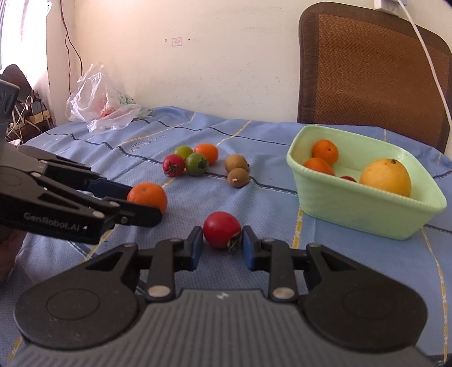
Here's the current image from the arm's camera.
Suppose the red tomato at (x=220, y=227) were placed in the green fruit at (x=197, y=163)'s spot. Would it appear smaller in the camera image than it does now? Yes
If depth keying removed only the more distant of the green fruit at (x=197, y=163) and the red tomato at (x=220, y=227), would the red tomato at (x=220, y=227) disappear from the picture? No
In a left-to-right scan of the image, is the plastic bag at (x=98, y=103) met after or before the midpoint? Before
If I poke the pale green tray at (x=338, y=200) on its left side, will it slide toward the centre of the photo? No
